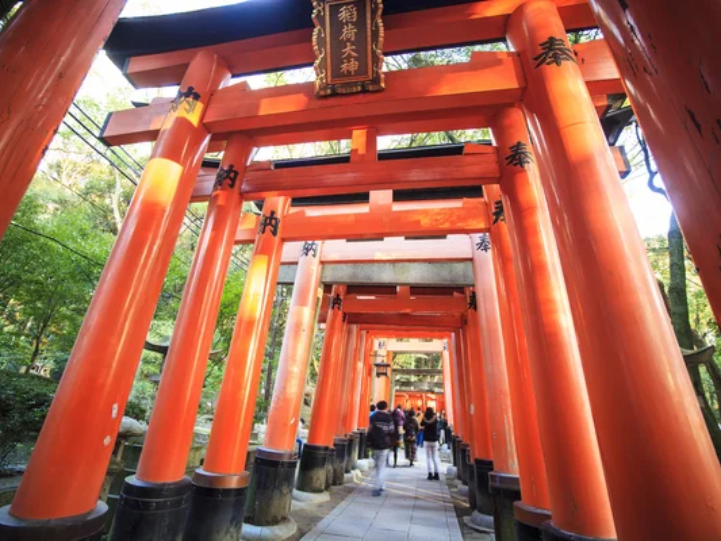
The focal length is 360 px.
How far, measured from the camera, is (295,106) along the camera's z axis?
13.2 feet

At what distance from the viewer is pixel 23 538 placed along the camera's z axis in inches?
78.5

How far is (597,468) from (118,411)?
365 centimetres

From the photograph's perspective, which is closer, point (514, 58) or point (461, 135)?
point (514, 58)

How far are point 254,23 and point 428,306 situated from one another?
8.08 m

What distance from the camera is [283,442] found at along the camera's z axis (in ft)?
19.7

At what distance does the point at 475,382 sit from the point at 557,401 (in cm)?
652

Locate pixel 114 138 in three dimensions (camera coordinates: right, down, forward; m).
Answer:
(-3.47, -1.86, 4.85)

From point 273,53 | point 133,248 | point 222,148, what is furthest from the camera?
point 222,148

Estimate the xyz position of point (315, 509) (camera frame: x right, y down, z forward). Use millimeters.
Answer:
(-863, 4525, 6734)

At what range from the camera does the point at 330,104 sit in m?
3.96

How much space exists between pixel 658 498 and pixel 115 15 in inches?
160

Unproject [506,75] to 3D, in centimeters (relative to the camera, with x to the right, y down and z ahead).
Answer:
(141, -190, 355)

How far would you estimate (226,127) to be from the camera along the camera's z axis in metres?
4.22

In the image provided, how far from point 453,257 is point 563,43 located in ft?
15.7

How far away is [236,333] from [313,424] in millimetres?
4585

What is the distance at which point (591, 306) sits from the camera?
223 centimetres

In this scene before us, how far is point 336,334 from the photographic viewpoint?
1009 centimetres

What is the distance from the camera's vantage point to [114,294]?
2812 mm

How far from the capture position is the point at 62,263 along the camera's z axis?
7.90 metres

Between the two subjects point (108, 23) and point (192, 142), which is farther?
point (192, 142)

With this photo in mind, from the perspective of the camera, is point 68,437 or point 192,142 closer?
point 68,437

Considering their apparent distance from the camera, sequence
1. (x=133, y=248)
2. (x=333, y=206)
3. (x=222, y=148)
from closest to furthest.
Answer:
(x=133, y=248) < (x=222, y=148) < (x=333, y=206)
